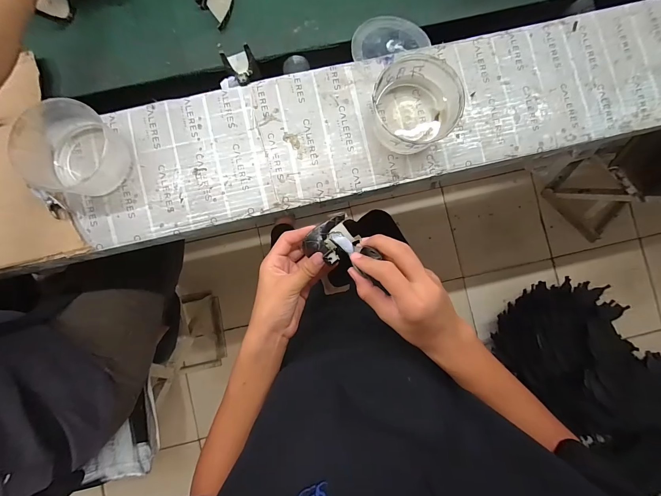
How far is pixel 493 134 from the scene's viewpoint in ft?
1.513

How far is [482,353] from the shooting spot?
34.5cm

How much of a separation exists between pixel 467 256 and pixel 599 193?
54.2 centimetres

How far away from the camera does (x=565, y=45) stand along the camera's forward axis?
1.557ft

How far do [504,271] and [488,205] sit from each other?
0.290 m

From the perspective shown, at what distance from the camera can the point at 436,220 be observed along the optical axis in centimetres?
132.5

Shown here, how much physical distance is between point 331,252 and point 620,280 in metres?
1.791

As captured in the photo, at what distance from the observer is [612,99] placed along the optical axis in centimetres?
46.9

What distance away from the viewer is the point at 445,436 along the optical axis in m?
0.259

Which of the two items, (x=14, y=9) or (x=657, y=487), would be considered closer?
(x=14, y=9)

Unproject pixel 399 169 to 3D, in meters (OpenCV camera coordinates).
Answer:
(0.103, -0.118, 0.455)

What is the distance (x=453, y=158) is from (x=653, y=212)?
1.466 metres

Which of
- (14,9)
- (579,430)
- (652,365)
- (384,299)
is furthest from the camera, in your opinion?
(652,365)

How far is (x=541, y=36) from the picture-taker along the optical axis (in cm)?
47.3

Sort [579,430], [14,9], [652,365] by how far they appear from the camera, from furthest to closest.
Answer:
[652,365], [579,430], [14,9]

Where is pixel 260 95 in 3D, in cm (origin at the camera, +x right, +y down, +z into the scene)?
(-10.4, -22.8, 45.6)

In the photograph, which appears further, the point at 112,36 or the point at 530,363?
the point at 530,363

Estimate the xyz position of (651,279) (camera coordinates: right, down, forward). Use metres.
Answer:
(1.436, 0.142, 1.364)

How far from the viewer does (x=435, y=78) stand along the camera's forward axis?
0.418 meters

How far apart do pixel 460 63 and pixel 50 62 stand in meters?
0.630

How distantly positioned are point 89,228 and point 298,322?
1.097 ft

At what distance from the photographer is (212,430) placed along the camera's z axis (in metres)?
0.376

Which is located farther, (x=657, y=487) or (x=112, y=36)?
(x=657, y=487)
